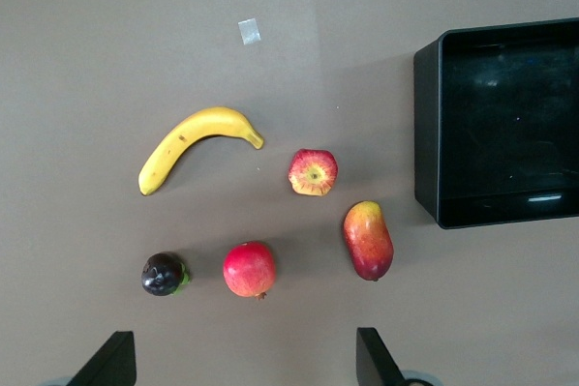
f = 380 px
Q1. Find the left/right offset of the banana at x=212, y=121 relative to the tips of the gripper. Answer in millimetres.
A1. 71 millimetres to the left

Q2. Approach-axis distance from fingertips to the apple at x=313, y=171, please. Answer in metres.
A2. 0.341 metres

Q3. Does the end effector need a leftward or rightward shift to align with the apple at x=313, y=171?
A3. right

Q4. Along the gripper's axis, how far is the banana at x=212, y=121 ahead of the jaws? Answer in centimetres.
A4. 35.4 centimetres

